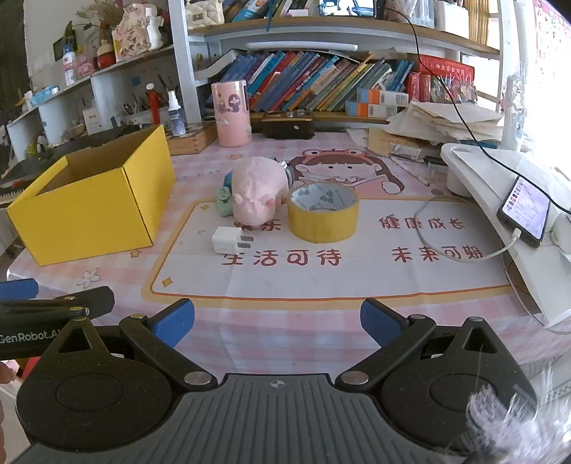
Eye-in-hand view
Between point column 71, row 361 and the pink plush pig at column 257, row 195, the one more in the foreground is point column 71, row 361.
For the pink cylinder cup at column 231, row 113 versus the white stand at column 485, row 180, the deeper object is the pink cylinder cup.
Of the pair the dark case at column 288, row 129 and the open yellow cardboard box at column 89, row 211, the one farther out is the dark case.
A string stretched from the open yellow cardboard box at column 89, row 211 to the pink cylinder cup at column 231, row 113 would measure 40.3 centimeters.
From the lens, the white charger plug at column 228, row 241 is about 29.7 centimeters away.
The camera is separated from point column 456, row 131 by 42.8 centimeters.
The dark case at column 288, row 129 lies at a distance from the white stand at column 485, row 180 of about 46.0 centimeters.
